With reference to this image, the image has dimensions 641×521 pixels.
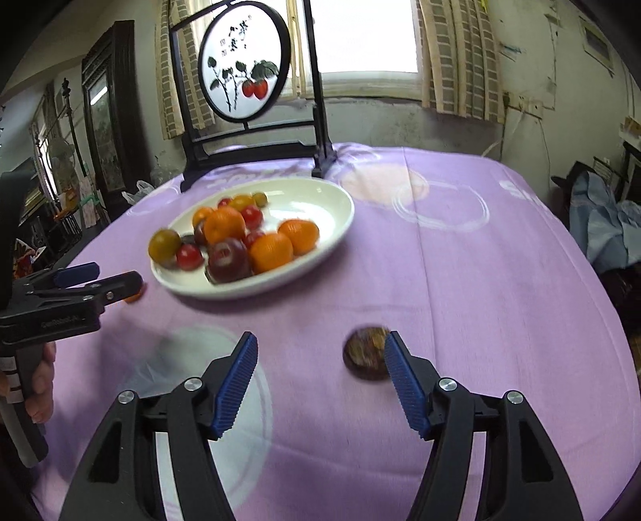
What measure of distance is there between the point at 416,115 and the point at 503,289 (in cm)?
95.7

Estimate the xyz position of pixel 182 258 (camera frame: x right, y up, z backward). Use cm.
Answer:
(-15.6, 1.6, -24.6)

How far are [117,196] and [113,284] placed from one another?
1794mm

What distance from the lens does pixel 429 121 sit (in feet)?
2.727

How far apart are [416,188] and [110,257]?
0.538 metres

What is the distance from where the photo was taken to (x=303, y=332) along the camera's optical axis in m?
0.194

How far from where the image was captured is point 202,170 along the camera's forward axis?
0.558 meters

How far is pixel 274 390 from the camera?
0.158m

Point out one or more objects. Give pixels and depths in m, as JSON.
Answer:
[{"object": "white plate", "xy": [321, 196], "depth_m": 0.329}, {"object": "black-framed round painted screen", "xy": [244, 68], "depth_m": 0.353}, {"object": "dark brown fruit", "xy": [367, 353], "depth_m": 0.153}]

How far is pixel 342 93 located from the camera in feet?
2.814

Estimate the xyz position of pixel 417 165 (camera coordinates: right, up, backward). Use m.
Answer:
(0.186, 0.209, -0.424)

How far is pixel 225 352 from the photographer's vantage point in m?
0.184

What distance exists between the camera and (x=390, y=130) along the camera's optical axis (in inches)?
36.20

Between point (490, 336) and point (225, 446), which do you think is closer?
point (225, 446)

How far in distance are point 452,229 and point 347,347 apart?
0.687ft

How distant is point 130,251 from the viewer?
32.3 centimetres

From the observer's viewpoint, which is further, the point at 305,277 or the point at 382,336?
the point at 305,277
